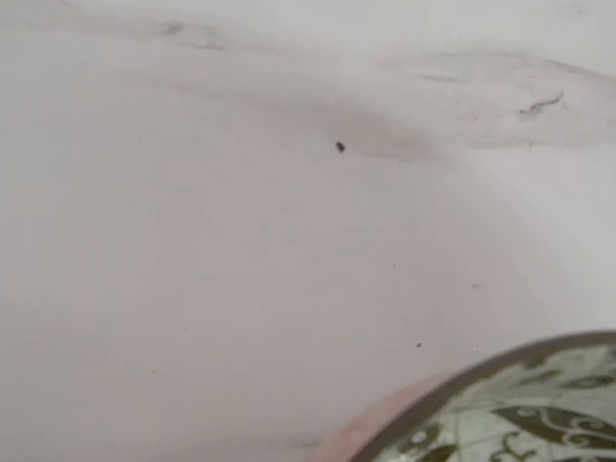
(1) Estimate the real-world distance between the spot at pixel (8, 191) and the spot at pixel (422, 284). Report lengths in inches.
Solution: 4in
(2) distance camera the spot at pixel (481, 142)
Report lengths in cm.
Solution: 19cm
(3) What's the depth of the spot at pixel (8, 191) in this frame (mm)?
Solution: 129mm
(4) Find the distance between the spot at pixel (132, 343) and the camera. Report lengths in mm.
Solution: 130mm
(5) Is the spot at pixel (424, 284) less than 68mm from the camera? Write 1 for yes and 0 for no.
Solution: 0
